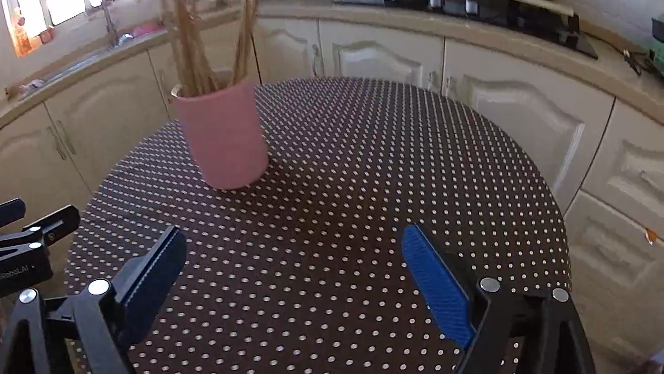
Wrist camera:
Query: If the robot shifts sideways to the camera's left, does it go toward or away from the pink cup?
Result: toward
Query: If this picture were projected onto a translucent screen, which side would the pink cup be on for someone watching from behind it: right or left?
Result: right
